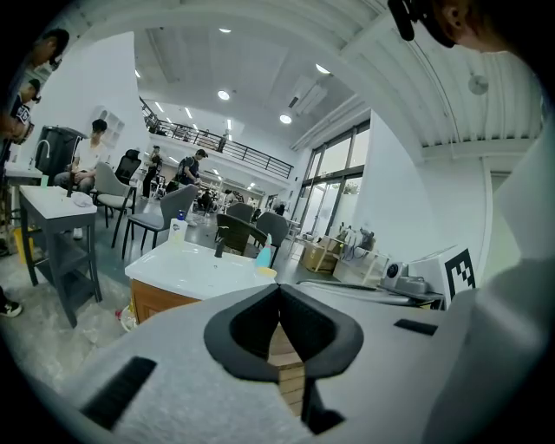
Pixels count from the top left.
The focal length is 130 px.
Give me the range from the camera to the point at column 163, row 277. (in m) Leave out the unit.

0.35

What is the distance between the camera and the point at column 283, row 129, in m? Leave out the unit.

5.51

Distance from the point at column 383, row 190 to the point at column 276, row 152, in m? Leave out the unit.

5.21

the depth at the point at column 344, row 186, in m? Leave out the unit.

3.53

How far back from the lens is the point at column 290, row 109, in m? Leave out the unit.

4.57

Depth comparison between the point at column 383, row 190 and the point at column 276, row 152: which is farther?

point at column 276, row 152

